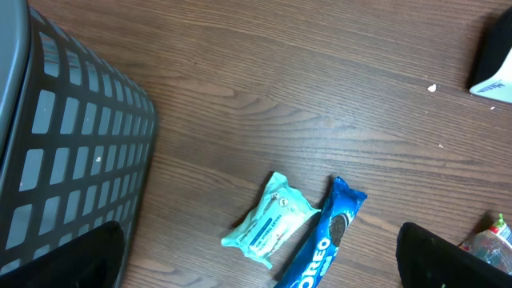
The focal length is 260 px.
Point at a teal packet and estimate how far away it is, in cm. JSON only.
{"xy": [283, 211], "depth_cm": 35.7}
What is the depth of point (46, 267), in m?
0.062
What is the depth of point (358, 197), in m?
0.368
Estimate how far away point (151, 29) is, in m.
0.394
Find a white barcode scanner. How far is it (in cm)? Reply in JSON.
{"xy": [491, 87], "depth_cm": 33.6}
